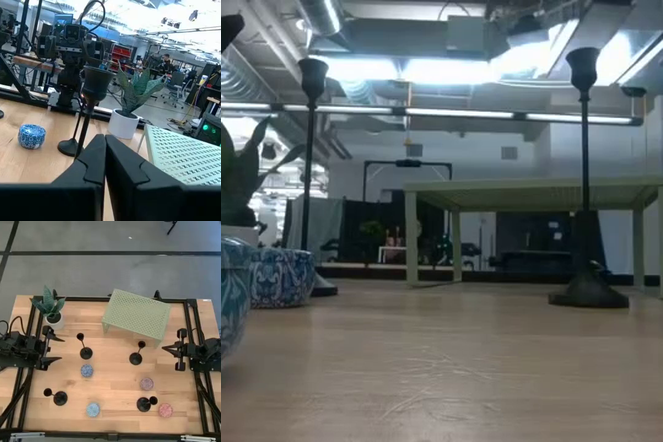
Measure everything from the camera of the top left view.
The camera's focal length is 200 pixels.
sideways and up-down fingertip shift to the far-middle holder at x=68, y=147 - Left by 0.06 m, down by 0.21 m
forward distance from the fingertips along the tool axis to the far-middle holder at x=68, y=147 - 0.34 m
